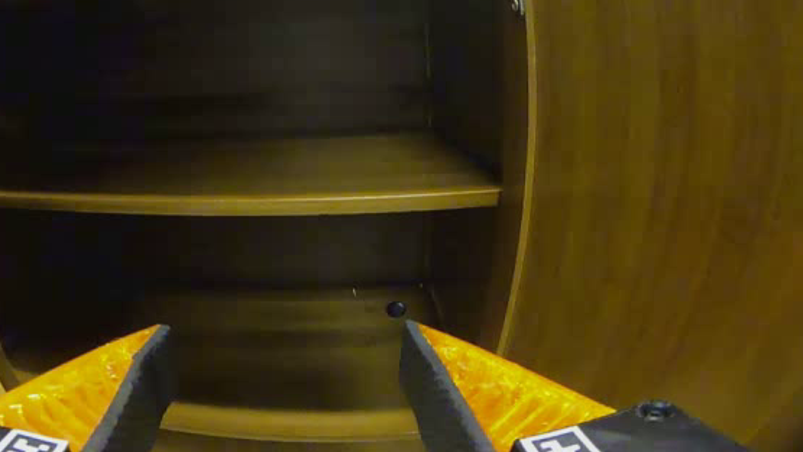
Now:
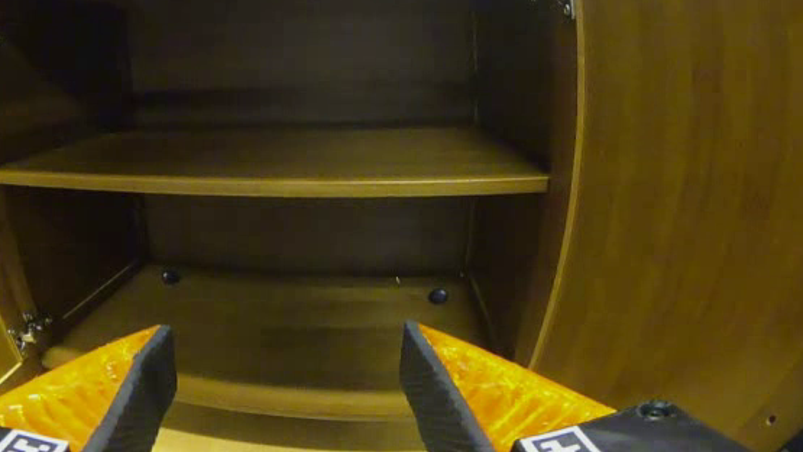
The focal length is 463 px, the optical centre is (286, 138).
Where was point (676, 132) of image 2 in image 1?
[641, 136]
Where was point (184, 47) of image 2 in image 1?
[130, 55]
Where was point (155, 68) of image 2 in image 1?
[102, 77]
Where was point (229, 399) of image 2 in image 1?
[185, 420]
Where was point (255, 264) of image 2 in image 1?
[210, 277]
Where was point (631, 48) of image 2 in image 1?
[587, 42]
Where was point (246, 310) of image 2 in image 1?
[200, 326]
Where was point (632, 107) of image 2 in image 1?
[590, 109]
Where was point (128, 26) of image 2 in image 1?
[74, 35]
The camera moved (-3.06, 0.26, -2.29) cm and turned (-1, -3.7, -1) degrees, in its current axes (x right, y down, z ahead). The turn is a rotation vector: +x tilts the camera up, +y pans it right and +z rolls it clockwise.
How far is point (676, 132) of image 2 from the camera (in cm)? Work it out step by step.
Same point in image 1: (641, 136)
Lens distortion: too large to triangulate
Estimated depth ≈ 16.7 cm
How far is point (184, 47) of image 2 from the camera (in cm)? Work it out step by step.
Same point in image 1: (130, 55)
Lens distortion: too large to triangulate
Estimated depth ≈ 69.4 cm
